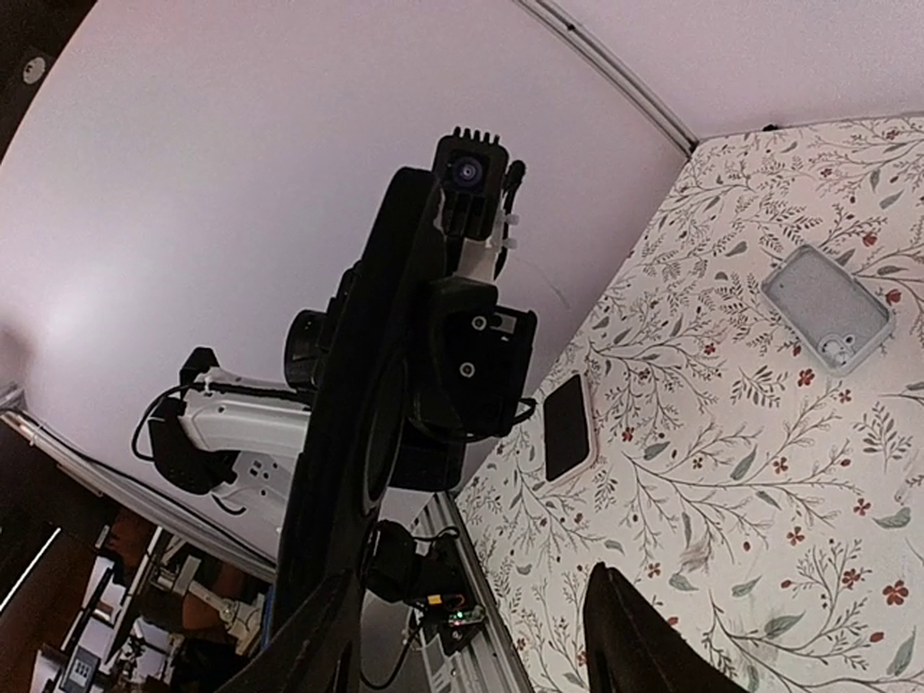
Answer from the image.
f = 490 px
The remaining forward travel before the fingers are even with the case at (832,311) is 26 cm.
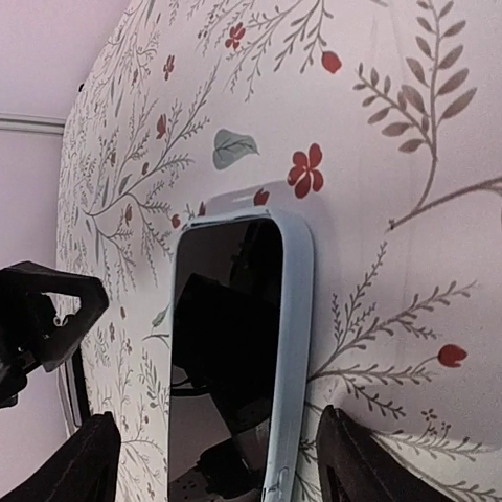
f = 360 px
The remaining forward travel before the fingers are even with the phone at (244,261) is 4 cm.
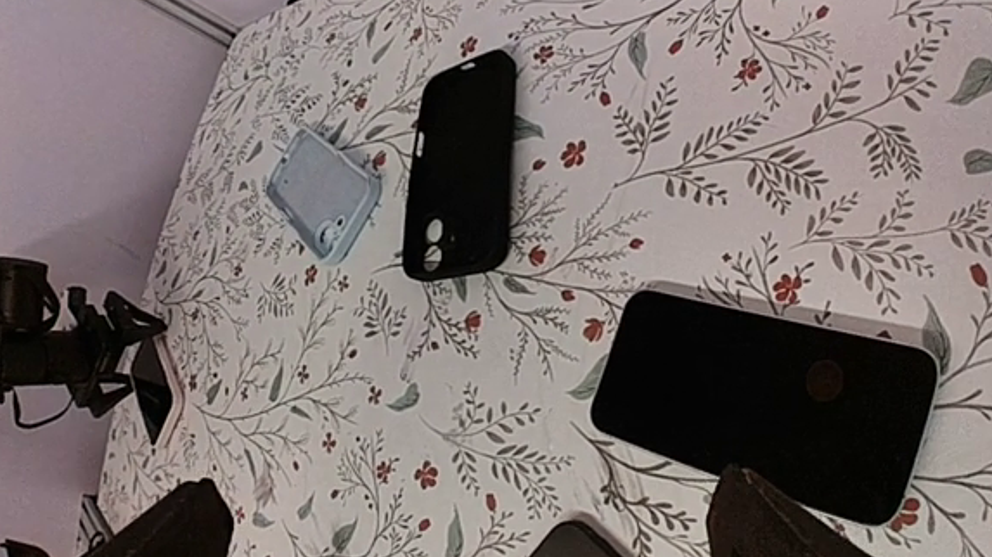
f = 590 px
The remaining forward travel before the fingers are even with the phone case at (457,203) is 27 cm.
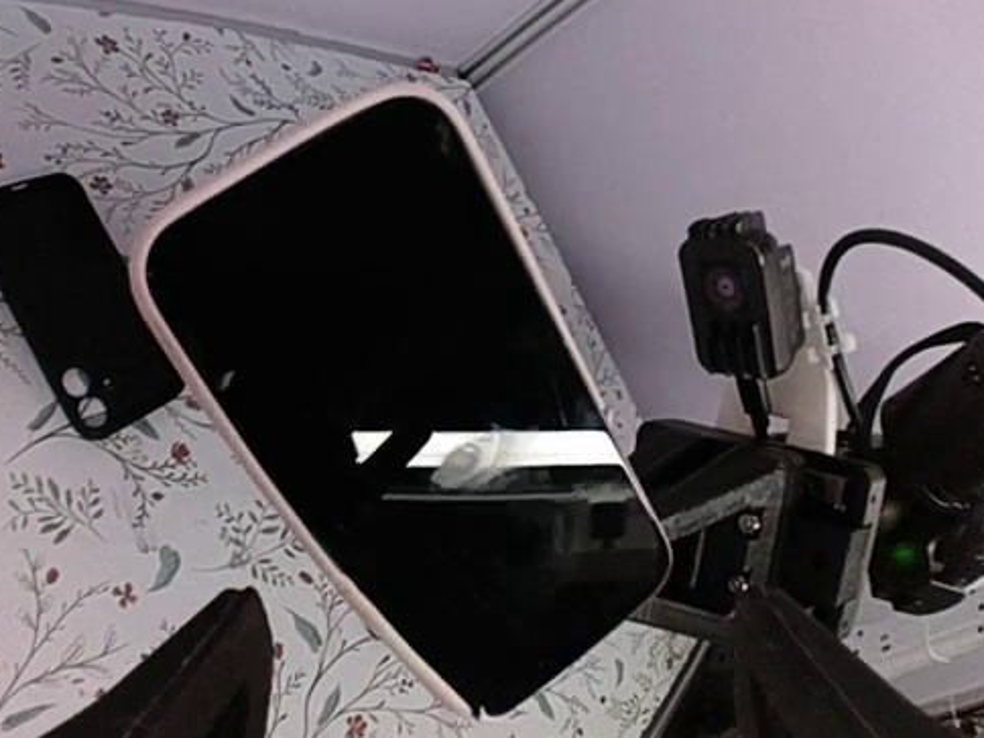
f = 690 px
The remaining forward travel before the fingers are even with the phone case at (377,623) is 3 cm.
